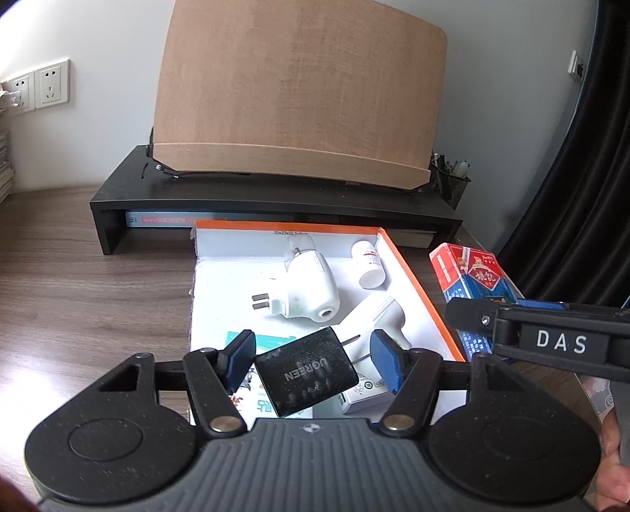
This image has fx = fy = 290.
From the camera, how far is point (72, 334)?
In this image, the depth of point (72, 334) is roughly 0.211 meters.
How far does point (166, 316) sit from point (218, 359)?
As the crow flies, point (218, 359) to point (166, 316) is 0.189 meters.
How far is point (349, 111) from me, looking through this camera?
Point (349, 111) lies at roughly 0.343 meters from the camera.
